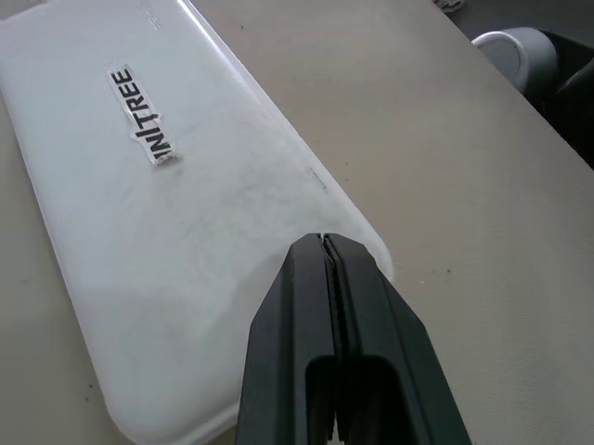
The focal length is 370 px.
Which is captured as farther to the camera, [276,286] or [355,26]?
[355,26]

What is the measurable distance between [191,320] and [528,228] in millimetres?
124

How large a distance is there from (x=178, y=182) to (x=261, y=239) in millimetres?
34

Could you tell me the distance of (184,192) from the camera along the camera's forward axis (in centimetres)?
11.3

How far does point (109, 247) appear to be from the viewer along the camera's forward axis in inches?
4.25

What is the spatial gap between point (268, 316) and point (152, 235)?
0.058 meters

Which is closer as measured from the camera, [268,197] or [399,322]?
[399,322]

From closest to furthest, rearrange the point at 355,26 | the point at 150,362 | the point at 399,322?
the point at 399,322, the point at 150,362, the point at 355,26

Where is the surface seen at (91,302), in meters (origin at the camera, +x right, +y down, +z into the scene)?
(-0.057, 0.022, 0.100)

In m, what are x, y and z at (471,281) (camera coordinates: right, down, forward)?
(0.062, 0.020, 0.126)

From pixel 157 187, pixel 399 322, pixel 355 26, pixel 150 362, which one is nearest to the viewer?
pixel 399 322

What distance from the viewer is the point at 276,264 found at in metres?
0.101

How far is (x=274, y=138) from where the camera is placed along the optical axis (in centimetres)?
12.1

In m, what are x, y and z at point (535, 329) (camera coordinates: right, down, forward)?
(0.079, 0.035, 0.118)

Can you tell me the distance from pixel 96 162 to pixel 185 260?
0.051m

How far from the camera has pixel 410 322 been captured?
65mm

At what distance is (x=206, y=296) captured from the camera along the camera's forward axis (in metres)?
0.099

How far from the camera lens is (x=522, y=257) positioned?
12.9cm

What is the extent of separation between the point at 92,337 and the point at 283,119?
0.296 feet

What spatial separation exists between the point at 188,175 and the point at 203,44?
2.57 inches

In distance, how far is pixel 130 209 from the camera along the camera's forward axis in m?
0.113

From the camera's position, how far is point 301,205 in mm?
109
